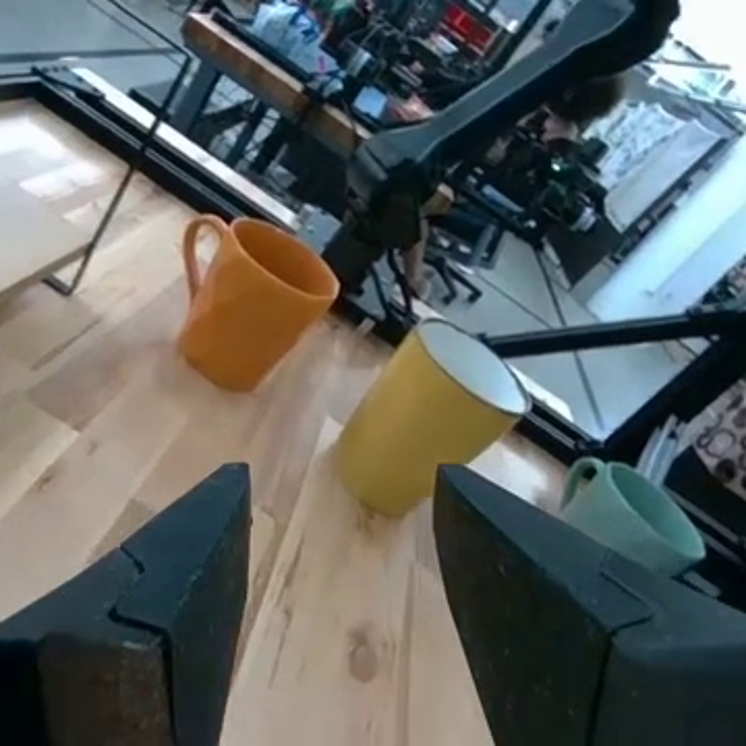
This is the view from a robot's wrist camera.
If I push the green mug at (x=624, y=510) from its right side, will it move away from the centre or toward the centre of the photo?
Toward the centre
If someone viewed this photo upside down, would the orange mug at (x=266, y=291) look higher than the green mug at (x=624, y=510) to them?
No
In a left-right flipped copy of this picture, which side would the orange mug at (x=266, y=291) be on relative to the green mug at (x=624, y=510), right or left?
Right
